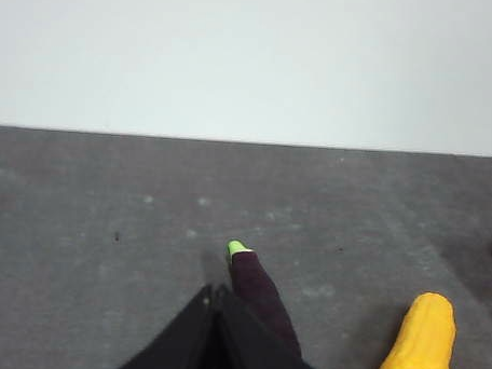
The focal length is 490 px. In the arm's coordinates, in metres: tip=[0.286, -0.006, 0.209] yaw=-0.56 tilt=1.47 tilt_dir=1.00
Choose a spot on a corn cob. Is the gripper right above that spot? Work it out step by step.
Corn cob: at (421, 345)
Where the gripper would land: below the image
Offset right in the image ≈ 0.165 m
Offset up in the image ≈ 0.164 m
Image right, in the arm's axes = (cos(yaw), sin(yaw)) = (cos(-0.56), sin(-0.56)) = (0.847, -0.531)
Image up, in the arm's axes = (-sin(yaw), cos(yaw)) = (0.531, 0.847)
Move = offset right × image right + offset up × image up = 0.165 × (0.847, -0.531) + 0.164 × (0.531, 0.847) = (0.227, 0.051) m
Goal = tip + move = (0.286, -0.006) + (0.227, 0.051) = (0.513, 0.045) m
Length of the move = √(0.227² + 0.051²) = 0.233 m
Lined up (within 0.02 m)? 0.233 ≥ 0.02, so no
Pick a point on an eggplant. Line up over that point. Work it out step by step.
Eggplant: at (262, 295)
Where the gripper would land: below the image
Offset right in the image ≈ 0.055 m
Offset up in the image ≈ 0.209 m
Image right, in the arm's axes = (cos(yaw), sin(yaw)) = (cos(-0.56), sin(-0.56)) = (0.847, -0.531)
Image up, in the arm's axes = (-sin(yaw), cos(yaw)) = (0.531, 0.847)
Move = offset right × image right + offset up × image up = 0.055 × (0.847, -0.531) + 0.209 × (0.531, 0.847) = (0.158, 0.148) m
Goal = tip + move = (0.286, -0.006) + (0.158, 0.148) = (0.444, 0.142) m
Length of the move = √(0.158² + 0.148²) = 0.216 m
Lined up before moving (within 0.02 m)? 0.216 ≥ 0.02, so no
